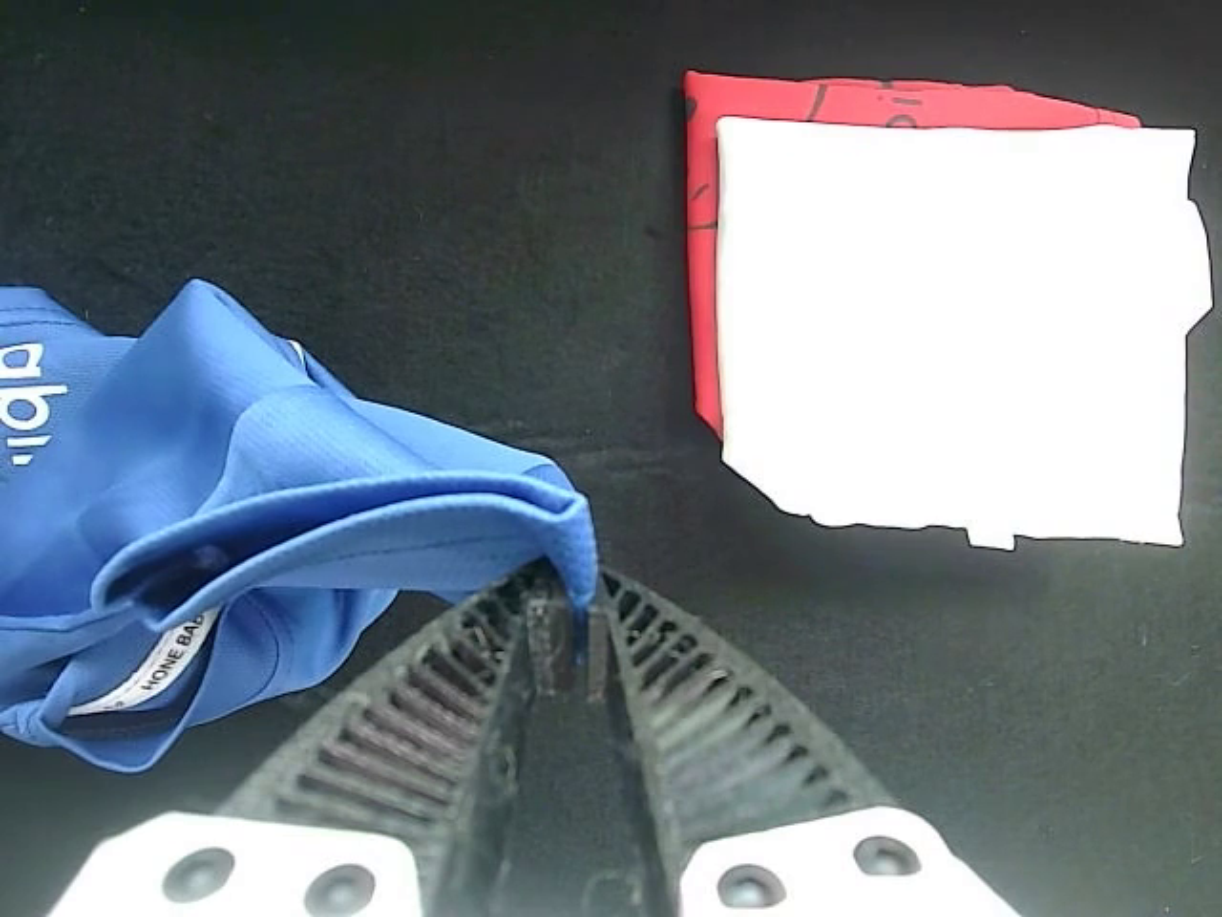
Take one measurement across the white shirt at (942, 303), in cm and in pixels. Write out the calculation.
True size ≈ 16.5 cm
Edges: (933, 525), (951, 84)
Size in pixels = sqrt((951 - 933)^2 + (525 - 84)^2) = 441 px
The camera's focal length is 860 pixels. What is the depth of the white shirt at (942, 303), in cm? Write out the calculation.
Distance from the camera = focal length * true size / size in pixels = 860 * 16.5 / 441 = 32.2 cm
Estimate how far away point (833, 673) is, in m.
0.33
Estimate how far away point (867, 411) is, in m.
0.29
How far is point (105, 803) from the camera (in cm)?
28.4
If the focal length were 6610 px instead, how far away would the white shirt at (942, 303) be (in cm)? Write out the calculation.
Distance from the camera = focal length * true size / size in pixels = 6610 * 16.5 / 441 = 247.3 cm
